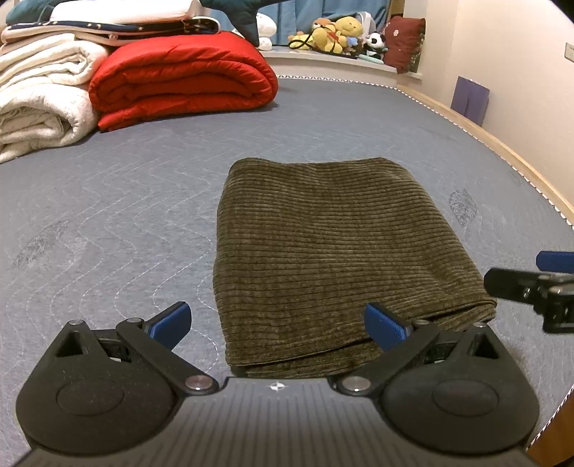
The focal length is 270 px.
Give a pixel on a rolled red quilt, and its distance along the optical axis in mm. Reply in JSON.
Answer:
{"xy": [183, 75], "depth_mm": 645}

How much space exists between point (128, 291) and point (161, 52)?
0.68 meters

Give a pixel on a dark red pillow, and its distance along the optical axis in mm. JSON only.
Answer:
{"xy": [405, 43], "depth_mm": 1085}

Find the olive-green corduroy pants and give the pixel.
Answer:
(333,251)

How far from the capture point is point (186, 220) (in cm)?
40.4

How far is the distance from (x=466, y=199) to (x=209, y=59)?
776 millimetres

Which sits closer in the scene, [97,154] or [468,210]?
[468,210]

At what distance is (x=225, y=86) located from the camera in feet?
2.35

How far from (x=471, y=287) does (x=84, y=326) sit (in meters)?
0.32

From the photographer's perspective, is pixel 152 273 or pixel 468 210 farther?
pixel 468 210

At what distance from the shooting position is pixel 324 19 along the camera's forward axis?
133.2cm

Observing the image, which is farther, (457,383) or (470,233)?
(470,233)

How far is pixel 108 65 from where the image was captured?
0.57m

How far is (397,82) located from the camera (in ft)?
4.18

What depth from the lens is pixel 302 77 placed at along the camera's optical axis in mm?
1221

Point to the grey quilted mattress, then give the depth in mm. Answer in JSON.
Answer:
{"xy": [107, 223], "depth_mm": 388}

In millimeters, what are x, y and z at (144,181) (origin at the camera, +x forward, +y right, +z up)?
(478, -269, 120)

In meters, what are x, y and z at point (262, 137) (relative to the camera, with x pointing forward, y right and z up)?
(0.633, -0.043, 0.258)

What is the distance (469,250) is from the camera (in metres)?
0.38

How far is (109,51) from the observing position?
0.59m

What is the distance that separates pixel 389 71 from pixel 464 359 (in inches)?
65.05
